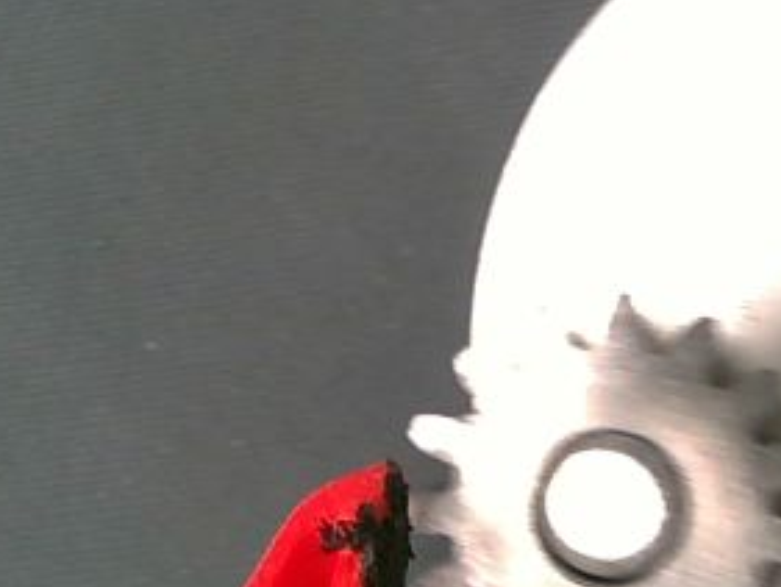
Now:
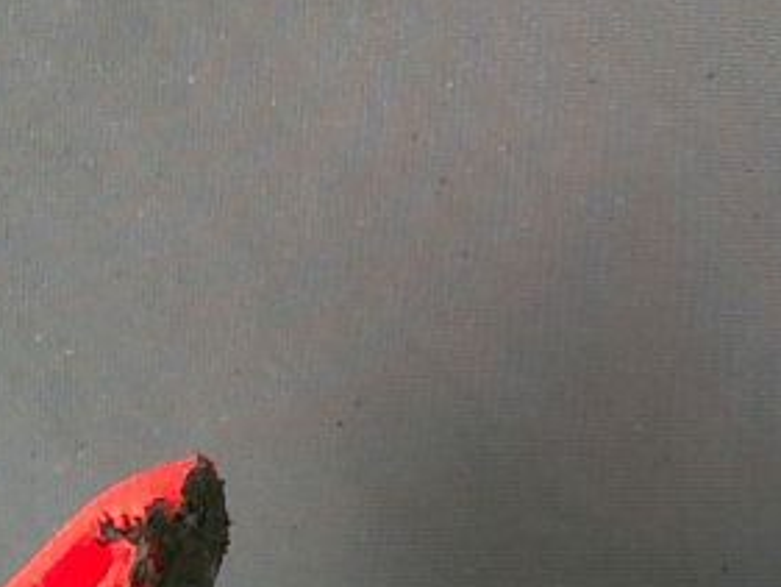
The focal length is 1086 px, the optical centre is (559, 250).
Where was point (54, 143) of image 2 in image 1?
out of view
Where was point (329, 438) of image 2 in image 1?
out of view
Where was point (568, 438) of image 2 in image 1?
out of view
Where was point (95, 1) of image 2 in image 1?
out of view
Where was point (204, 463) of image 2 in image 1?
on the gripper
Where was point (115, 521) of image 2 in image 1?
on the gripper
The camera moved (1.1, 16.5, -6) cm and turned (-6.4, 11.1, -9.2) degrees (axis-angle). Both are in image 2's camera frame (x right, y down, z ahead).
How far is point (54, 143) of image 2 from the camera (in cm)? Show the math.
Same point in image 1: out of view, so can't triangulate
Estimated depth ≈ 18.6 cm
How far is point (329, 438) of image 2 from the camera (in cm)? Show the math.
Same point in image 1: out of view, so can't triangulate
Estimated depth ≈ 19.2 cm
